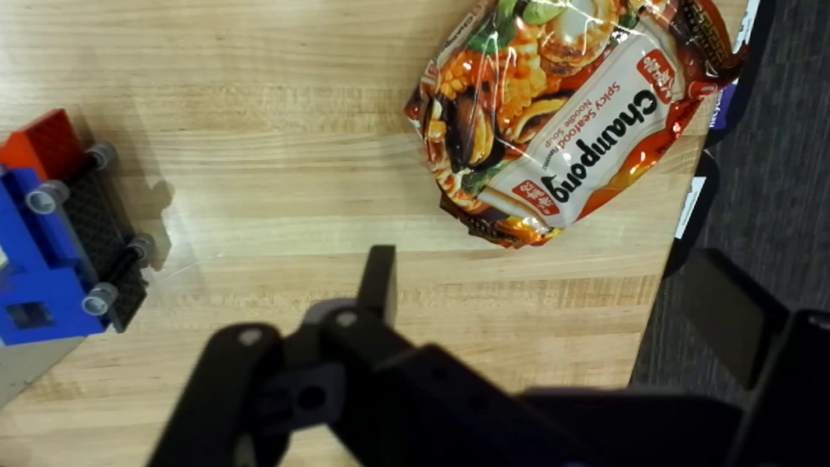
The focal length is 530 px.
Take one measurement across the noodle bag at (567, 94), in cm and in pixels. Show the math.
Real span ≈ 12.9 cm
Endpoints: (475, 6), (647, 170)
Span in the image = √((647 − 475)² + (170 − 6)²) = 238 px
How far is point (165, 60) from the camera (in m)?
0.258
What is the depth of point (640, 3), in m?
0.247
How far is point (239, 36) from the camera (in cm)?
25.9
